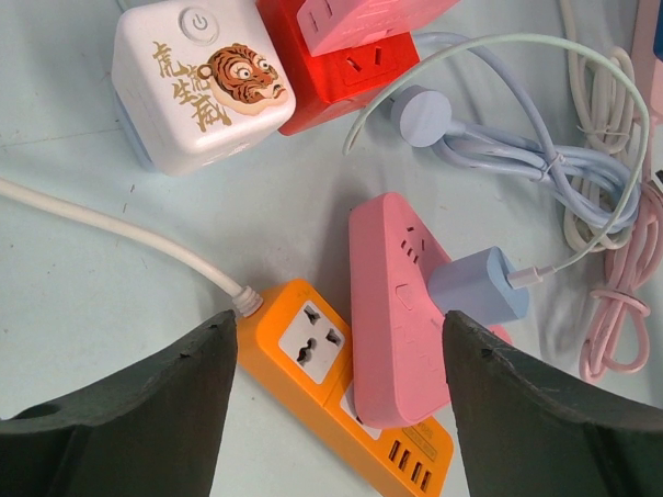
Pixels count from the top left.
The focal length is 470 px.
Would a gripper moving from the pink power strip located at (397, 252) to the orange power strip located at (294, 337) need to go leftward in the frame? yes
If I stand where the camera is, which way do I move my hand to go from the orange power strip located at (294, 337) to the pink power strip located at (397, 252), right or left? right
